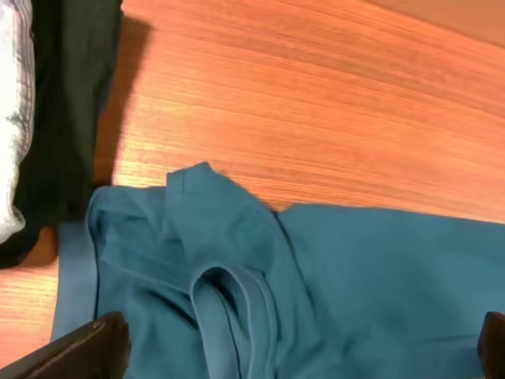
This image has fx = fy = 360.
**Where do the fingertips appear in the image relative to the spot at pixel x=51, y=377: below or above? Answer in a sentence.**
The fingertips appear above the spot at pixel x=51, y=377 in the image.

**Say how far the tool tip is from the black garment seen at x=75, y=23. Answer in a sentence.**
The fingertips are 14.0 inches from the black garment seen at x=75, y=23.

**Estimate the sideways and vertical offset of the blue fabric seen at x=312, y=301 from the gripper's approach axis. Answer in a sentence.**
Aligning the claw with the blue fabric seen at x=312, y=301 in the gripper's frame takes 0.2 inches to the right and 7.1 inches down.

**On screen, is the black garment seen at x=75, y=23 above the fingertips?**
Yes.

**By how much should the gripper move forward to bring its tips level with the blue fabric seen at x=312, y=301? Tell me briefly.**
About 8.5 inches, forward only.

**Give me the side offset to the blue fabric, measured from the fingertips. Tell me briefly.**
For the blue fabric: 0.2 inches to the right.

